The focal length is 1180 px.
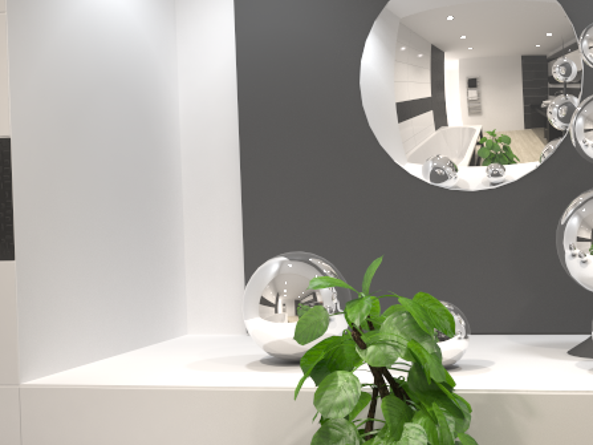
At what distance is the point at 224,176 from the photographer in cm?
344

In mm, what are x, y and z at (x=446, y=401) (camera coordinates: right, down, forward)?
(275, 327, 2153)

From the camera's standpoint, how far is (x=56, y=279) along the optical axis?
2861 millimetres

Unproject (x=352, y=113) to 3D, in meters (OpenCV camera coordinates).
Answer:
(0.16, -0.30, 3.27)

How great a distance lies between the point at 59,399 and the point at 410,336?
94cm

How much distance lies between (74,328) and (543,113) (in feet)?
4.30

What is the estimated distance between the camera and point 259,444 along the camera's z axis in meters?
2.51

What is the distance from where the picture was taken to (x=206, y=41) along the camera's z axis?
345 centimetres

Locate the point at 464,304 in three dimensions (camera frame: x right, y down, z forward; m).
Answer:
(0.46, 0.22, 3.17)

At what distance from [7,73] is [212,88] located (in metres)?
0.85

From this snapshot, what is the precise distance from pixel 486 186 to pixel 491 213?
0.07 metres

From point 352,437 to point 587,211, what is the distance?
873 mm

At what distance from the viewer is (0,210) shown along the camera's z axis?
2.71 m

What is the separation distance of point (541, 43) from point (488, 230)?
1.70 feet

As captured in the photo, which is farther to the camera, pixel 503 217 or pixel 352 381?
pixel 503 217

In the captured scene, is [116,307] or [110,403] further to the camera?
[116,307]

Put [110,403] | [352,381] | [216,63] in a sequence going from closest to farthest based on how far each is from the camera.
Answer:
[352,381], [110,403], [216,63]

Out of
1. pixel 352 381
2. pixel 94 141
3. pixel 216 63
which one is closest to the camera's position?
pixel 352 381

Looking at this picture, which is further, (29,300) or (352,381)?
(29,300)

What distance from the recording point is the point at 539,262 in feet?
10.2

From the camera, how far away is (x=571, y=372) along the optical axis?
248cm

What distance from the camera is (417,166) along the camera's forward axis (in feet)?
10.5

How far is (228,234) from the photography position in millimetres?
3443
